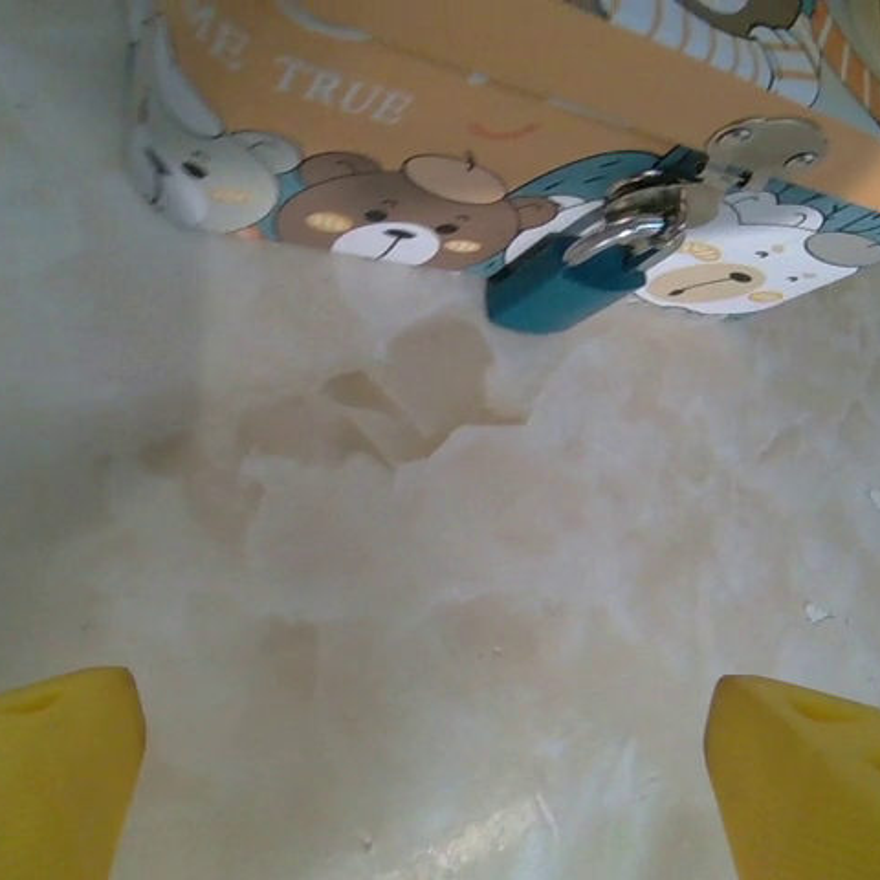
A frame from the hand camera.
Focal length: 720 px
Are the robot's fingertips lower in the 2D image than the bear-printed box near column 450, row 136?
Yes.
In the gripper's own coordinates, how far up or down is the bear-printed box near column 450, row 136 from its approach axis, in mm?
Up: 66 mm.
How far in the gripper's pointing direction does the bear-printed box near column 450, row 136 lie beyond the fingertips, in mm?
Roughly 48 mm.
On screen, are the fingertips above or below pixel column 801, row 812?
Above.
